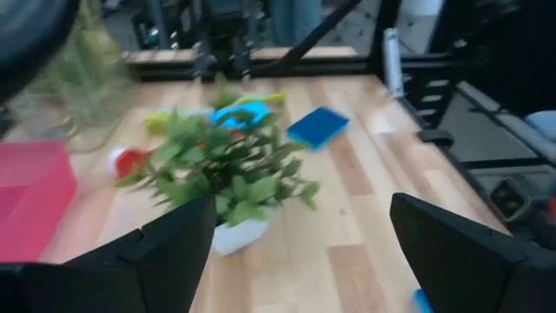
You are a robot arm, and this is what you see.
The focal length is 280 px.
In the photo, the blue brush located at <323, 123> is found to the right of the gripper.
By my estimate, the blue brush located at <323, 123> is 48.9 centimetres from the camera.
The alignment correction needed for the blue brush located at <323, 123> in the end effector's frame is 6.4 centimetres right and 5.3 centimetres down.
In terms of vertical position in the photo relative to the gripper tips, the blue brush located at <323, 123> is further up.
